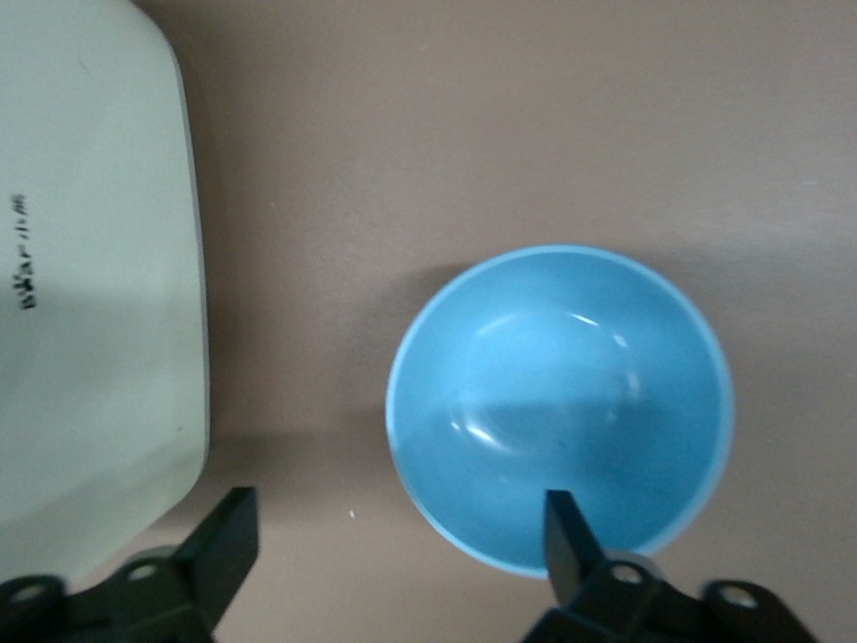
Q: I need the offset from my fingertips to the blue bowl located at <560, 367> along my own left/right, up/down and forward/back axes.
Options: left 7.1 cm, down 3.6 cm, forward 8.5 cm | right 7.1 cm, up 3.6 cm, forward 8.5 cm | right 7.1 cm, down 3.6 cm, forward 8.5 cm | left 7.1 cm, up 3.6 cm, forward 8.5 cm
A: right 7.1 cm, up 3.6 cm, forward 8.5 cm
